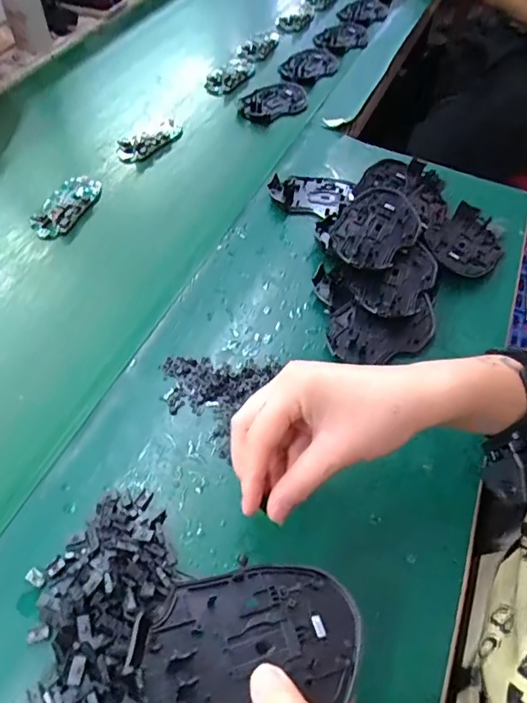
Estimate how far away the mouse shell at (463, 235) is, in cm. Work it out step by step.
Opposite edges: (444, 219), (488, 274)
Real span: about 7.5 cm
Span in pixels = sqrt((488 - 444)^2 + (274 - 219)^2) = 70 px
Focal length: about 490 px
Depth = focal length * real span / span in pixels = 490 * 7.5 / 70 = 52.5 cm
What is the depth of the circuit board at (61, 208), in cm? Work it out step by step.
Opposite edges: (91, 178), (38, 237)
Real span: about 8.6 cm
Span in pixels = sqrt((91 - 38)^2 + (237 - 178)^2) = 79 px
Depth = focal length * real span / span in pixels = 490 * 8.6 / 79 = 53.3 cm
